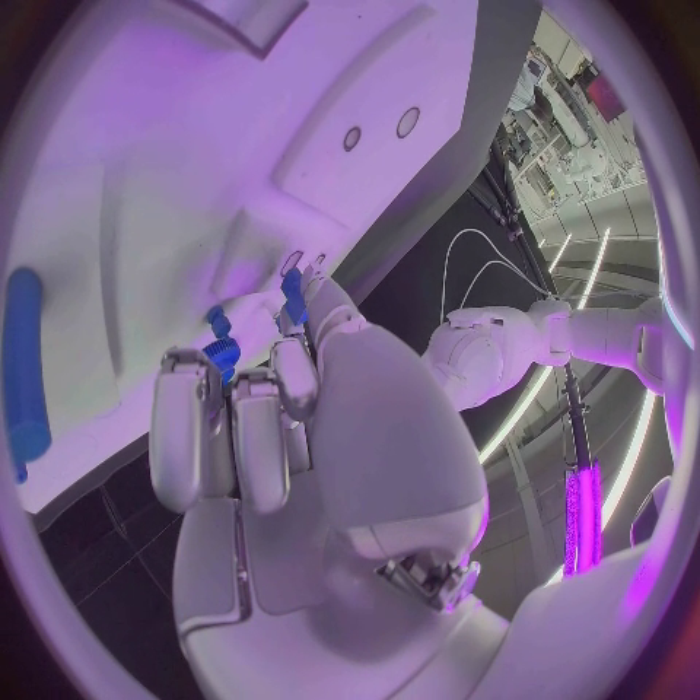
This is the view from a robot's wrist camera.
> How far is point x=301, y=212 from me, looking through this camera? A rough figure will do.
115 mm
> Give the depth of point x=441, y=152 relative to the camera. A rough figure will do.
168 mm
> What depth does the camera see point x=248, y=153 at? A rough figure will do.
62 mm
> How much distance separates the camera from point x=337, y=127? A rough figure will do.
74 mm
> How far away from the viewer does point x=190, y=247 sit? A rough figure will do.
73 mm
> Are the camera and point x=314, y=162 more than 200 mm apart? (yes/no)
No
